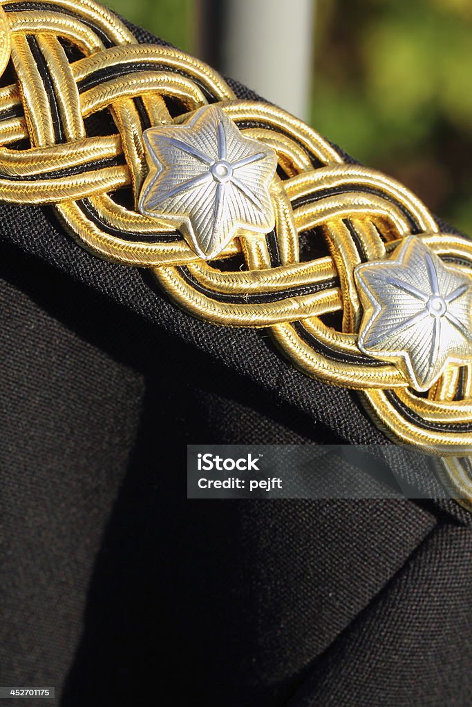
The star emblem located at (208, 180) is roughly 2.2 cm across.
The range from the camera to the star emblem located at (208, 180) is 19.1 cm.
